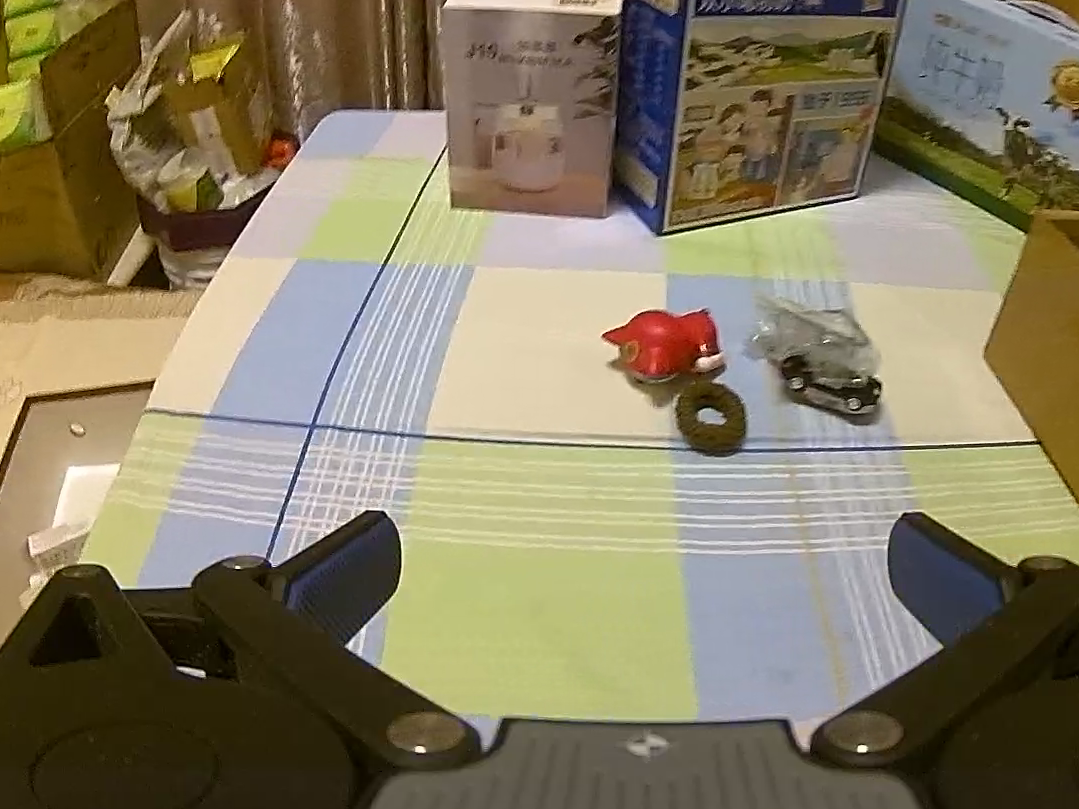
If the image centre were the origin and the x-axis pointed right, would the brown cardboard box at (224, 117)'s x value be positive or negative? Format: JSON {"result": "negative"}
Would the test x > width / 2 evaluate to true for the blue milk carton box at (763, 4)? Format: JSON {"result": "yes"}
